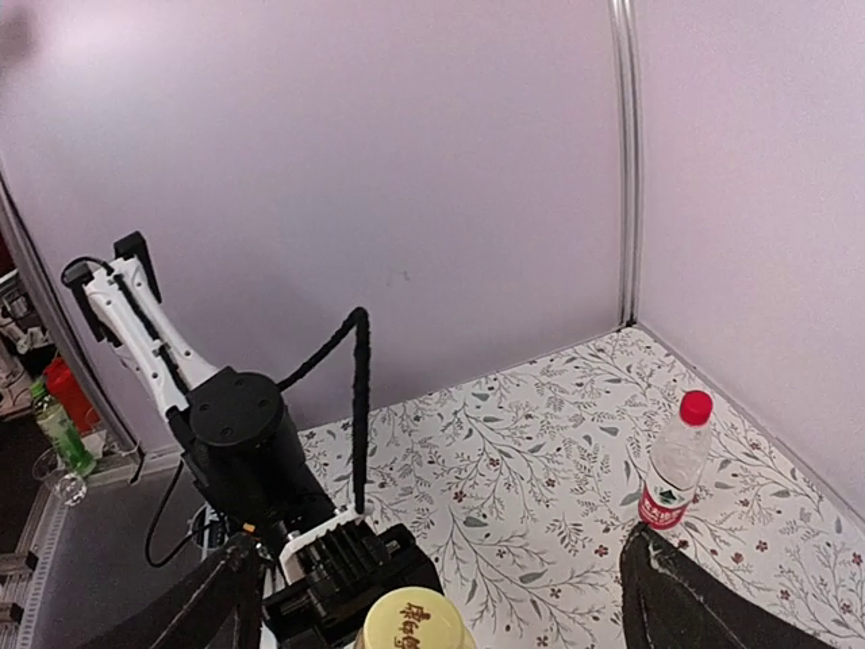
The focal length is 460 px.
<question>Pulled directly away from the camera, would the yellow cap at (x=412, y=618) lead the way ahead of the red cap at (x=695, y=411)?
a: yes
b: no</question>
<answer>b</answer>
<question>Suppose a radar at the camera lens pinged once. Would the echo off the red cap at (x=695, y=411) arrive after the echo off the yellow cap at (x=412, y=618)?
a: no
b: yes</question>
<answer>b</answer>
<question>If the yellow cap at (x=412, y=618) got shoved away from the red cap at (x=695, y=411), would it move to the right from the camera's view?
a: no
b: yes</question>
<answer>a</answer>
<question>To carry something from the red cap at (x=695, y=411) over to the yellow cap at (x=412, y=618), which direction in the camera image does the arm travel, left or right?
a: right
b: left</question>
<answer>b</answer>
